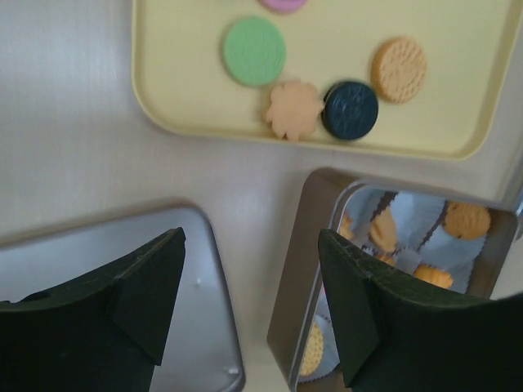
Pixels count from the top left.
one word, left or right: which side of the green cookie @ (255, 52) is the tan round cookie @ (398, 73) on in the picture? right
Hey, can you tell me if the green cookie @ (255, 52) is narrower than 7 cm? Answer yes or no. yes
